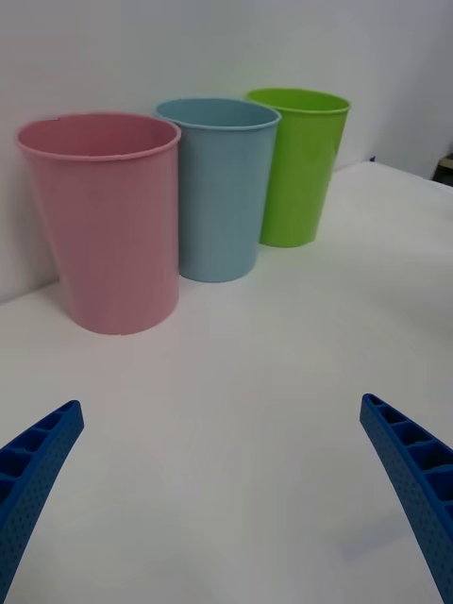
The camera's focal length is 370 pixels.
[request] What's the distance from my viewpoint to the point at (273, 499)? Use inches. Format: JSON
[reply] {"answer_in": 12.7}
[request] Work out how far the point at (414, 547) is from the camera's viewpoint. Use inches. Format: JSON
[reply] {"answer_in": 11.7}
[request] Order the point at (16, 160) and the point at (153, 540) by distance to the camera: which is closest? Format: JSON
[reply] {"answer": "point at (153, 540)"}
[request] Is the gap between the camera and the point at (92, 535) smaller than 5 inches? Format: JSON
[reply] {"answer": false}
[request] camera to the point at (393, 266) distance pls
Use inches. Format: JSON
[reply] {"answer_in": 24.7}
